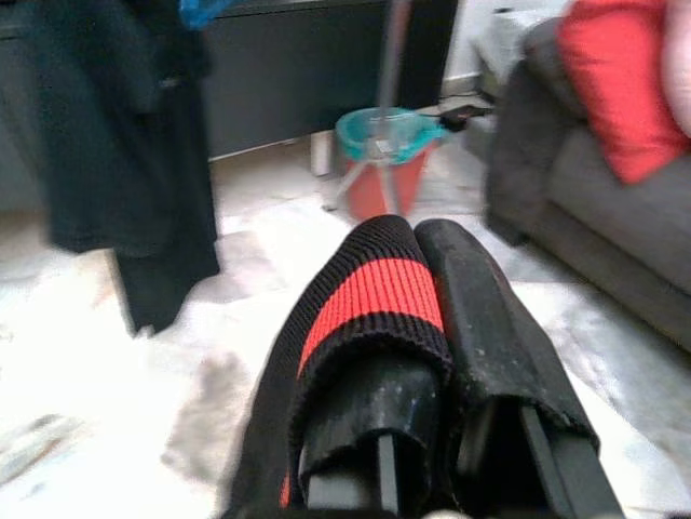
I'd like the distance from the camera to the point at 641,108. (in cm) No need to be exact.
81 centimeters
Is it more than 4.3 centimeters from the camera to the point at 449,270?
Yes
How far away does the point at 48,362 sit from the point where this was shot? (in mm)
893 millimeters
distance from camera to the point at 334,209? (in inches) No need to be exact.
52 inches
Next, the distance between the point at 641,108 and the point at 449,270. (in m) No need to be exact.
0.96 meters
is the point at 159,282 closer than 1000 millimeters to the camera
Yes
